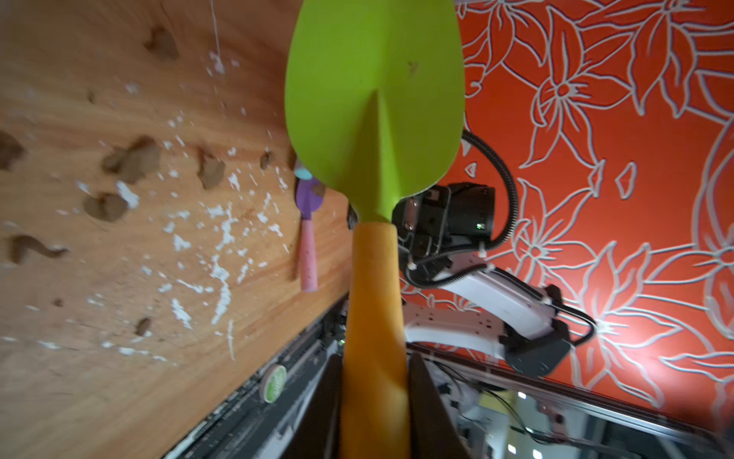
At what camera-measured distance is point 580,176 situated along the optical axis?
66.6 centimetres

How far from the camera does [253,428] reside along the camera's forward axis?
1.172 feet

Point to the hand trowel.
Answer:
[374,99]

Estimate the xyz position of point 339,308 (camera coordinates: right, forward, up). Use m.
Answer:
(-0.071, 0.586, -0.183)

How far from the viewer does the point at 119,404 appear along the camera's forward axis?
0.204m

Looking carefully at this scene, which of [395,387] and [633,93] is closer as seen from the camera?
[395,387]

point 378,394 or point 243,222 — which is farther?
point 243,222

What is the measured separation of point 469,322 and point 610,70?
2.231ft

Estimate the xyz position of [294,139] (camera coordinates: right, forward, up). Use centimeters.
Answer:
(-3.1, 10.5, 3.2)

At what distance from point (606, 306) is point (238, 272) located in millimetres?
888

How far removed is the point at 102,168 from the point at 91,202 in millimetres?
22

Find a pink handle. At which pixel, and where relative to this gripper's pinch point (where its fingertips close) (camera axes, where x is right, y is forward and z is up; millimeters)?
(308, 238), offset (-97, 305, 27)

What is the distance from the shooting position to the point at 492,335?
392mm

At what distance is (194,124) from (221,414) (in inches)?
12.00

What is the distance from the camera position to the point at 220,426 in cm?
30.4

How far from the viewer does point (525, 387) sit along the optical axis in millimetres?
741

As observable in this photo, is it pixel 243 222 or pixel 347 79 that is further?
pixel 243 222

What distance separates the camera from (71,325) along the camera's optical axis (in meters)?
0.172

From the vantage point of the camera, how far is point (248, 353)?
1.084 feet
